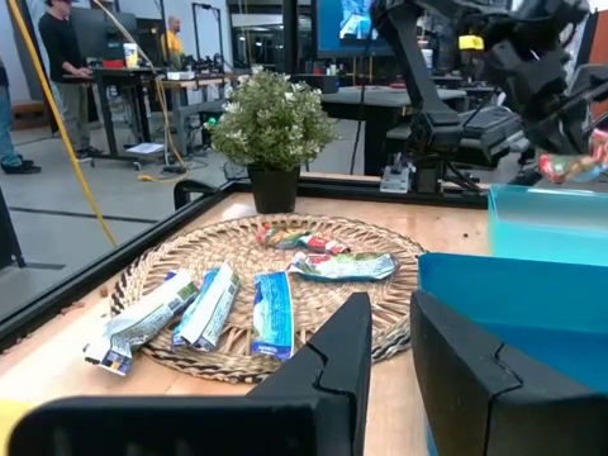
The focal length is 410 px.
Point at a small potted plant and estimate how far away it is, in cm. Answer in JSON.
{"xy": [274, 131], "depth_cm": 58.8}
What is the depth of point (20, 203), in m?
3.199
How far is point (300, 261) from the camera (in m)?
0.493
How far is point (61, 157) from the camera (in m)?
4.556
